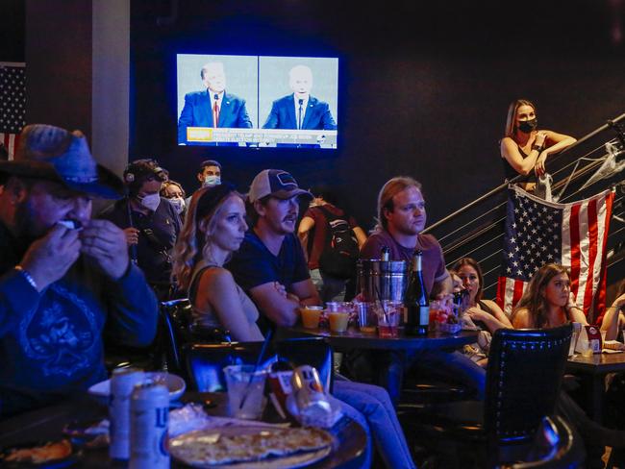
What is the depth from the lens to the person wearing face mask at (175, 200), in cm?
694.9
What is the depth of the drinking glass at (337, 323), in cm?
359.0
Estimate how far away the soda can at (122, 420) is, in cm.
162.3
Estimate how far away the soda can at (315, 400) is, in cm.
186.0
